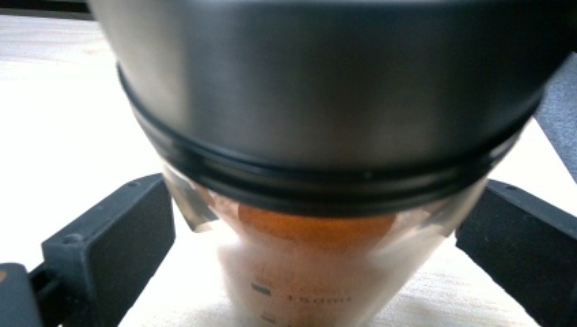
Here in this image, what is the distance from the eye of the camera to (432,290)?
0.468ft

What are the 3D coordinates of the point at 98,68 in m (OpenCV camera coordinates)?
(-0.164, -0.082, 0.254)

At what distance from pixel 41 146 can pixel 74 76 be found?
81mm

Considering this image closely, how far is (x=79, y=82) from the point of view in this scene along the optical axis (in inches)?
9.53

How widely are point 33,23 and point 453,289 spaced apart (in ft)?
1.43

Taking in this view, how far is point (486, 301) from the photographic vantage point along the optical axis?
14.0 cm

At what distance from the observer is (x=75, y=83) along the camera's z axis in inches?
9.49

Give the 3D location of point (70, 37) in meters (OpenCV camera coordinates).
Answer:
(-0.215, -0.124, 0.290)

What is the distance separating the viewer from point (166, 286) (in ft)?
0.47

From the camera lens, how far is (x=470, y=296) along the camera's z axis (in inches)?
5.58

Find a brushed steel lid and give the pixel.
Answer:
[320,102]

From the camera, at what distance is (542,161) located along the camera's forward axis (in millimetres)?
198

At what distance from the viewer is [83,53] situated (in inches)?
10.66

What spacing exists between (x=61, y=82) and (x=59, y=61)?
3.5cm
